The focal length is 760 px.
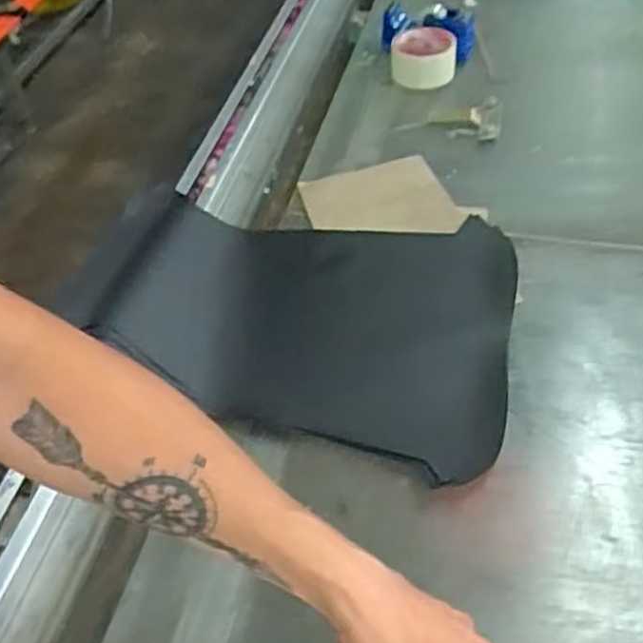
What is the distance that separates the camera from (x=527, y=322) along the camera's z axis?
2.371ft

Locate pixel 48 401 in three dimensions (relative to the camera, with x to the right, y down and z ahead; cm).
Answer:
(-13.7, 4.0, 38.5)

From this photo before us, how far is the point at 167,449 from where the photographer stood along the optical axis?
15.91 inches

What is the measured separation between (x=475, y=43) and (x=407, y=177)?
225mm

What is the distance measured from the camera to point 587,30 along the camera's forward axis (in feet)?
3.44

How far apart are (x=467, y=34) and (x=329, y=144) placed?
9.15 inches

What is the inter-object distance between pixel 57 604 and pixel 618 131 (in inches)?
31.82

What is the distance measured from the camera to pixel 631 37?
1.03 meters

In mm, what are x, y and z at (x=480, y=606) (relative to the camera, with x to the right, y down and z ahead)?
(116, 207, 562)

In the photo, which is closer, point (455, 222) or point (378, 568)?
point (378, 568)

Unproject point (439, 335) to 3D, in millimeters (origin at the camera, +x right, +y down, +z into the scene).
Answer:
(114, 13, 734)

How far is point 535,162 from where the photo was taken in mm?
882

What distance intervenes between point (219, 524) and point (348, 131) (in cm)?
67.1

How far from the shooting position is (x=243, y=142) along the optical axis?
3.081 ft

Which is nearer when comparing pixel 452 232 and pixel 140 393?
pixel 140 393

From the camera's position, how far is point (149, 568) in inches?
23.50

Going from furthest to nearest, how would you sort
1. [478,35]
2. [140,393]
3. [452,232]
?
[478,35] → [452,232] → [140,393]

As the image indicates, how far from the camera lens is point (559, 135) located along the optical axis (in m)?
0.92

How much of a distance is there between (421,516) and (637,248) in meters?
0.37

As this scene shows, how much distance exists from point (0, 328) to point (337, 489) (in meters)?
0.34

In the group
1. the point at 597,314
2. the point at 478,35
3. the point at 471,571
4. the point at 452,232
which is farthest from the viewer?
the point at 478,35

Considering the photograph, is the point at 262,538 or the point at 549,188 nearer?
the point at 262,538

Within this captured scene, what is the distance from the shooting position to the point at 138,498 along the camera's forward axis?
1.345ft
